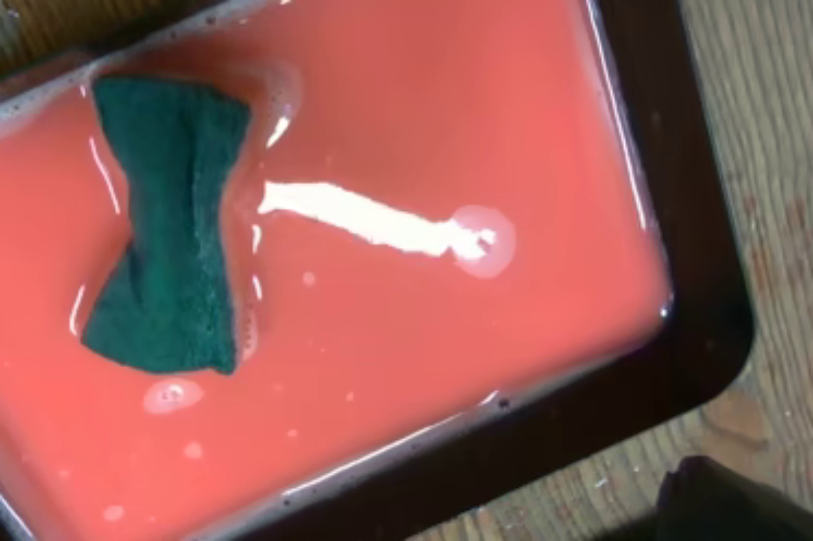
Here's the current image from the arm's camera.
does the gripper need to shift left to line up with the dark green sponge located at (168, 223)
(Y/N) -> Y
